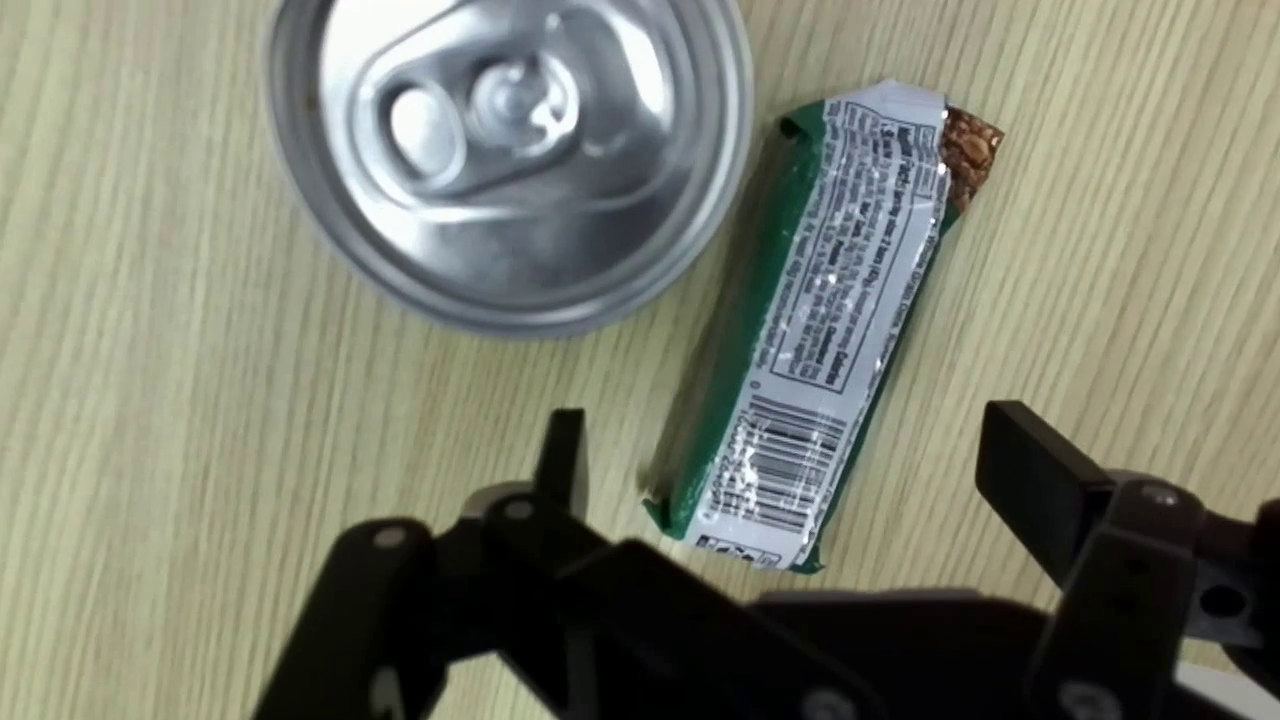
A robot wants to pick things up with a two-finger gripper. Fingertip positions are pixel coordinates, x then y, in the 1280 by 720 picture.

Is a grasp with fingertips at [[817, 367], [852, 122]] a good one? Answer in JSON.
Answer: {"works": false, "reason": "too_narrow"}

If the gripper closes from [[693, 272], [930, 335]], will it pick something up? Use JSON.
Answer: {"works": true}

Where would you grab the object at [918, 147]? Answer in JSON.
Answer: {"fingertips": [[695, 279], [916, 358]]}

